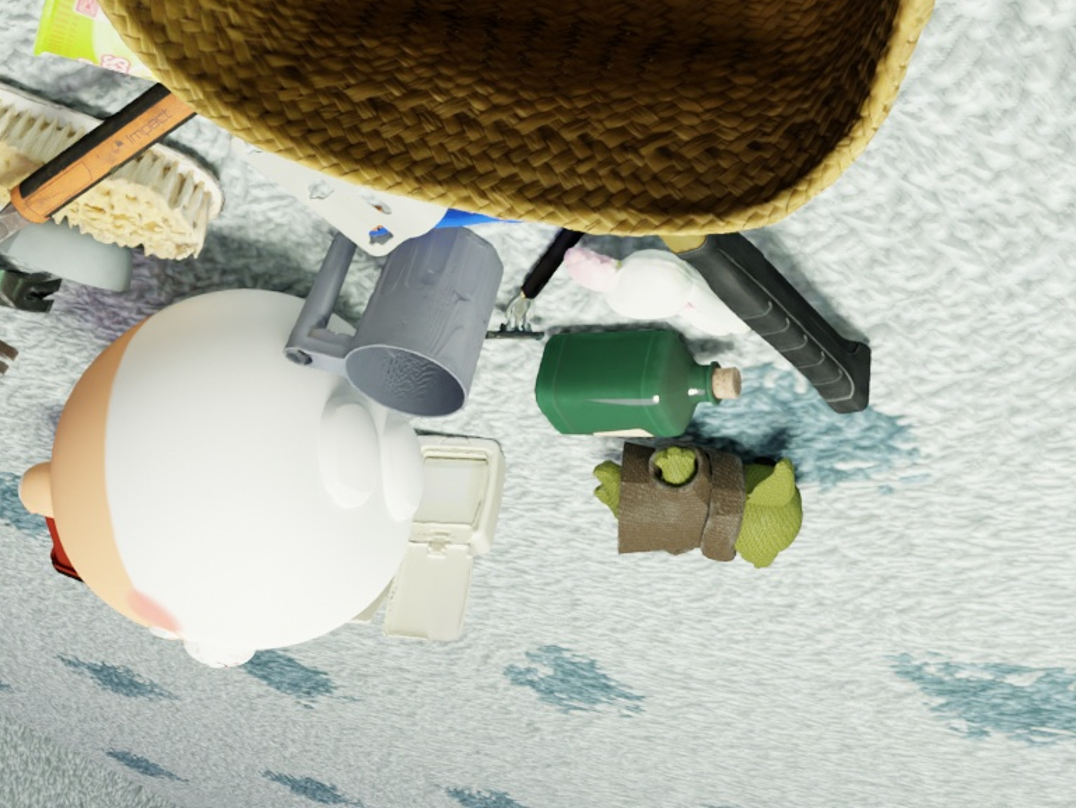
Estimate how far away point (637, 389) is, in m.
0.839
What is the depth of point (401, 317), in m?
0.804
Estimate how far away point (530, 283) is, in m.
0.827
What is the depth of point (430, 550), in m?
1.016
